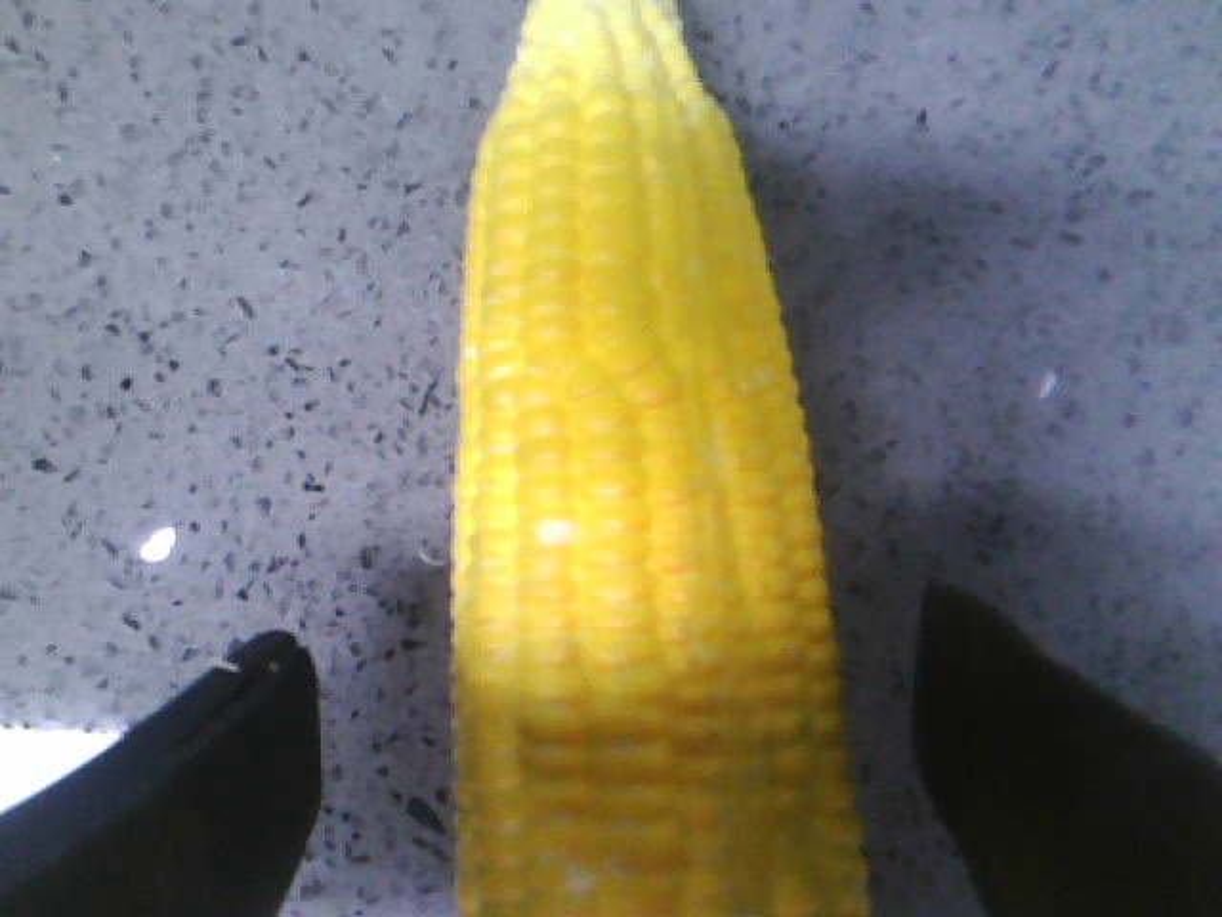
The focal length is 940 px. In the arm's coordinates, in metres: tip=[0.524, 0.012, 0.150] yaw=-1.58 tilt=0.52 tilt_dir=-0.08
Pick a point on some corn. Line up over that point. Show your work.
Corn: at (652, 725)
Spot straight below the gripper: (629, 694)
Offset right in the image ≈ 0.002 m
Offset up in the image ≈ -0.001 m
Image right, in the arm's axes = (cos(yaw), sin(yaw)) = (cos(-1.58), sin(-1.58)) = (-0.009, -1.000)
Image up, in the arm's axes = (-sin(yaw), cos(yaw)) = (1.000, -0.009)
Move = offset right × image right + offset up × image up = 0.002 × (-0.009, -1.000) + (-0.001) × (1.000, -0.009) = (-0.001, -0.002) m
New position = tip + move = (0.524, 0.012) + (-0.001, -0.002) = (0.523, 0.010) m
Distance to move = √((-0.001)² + (-0.002)²) = 0.002 m
Lined up before the move (within 0.02 m)? 0.002 < 0.02, so yes
